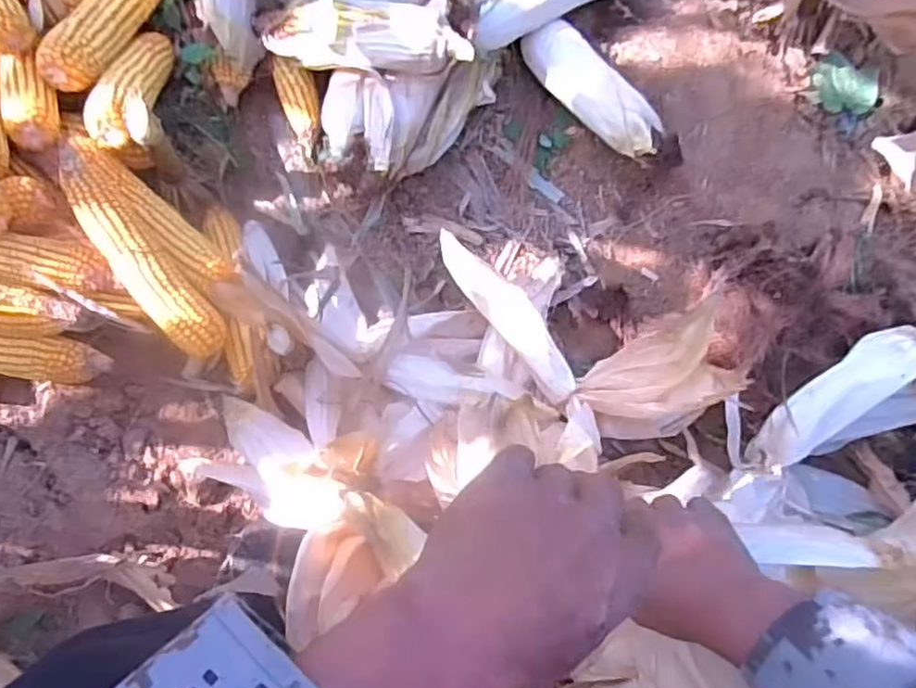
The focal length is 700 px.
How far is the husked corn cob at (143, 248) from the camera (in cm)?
72.3
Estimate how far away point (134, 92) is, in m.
0.75
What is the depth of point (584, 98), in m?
0.74
